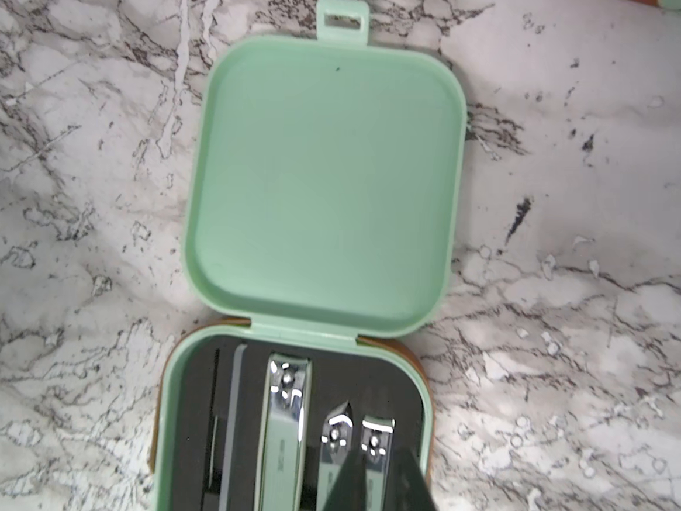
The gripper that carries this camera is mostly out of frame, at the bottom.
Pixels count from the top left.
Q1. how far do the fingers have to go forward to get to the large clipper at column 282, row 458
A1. Approx. 1.8 inches.

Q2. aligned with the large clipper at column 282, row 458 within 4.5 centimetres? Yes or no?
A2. No.

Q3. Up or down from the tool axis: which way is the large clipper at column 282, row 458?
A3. Down.

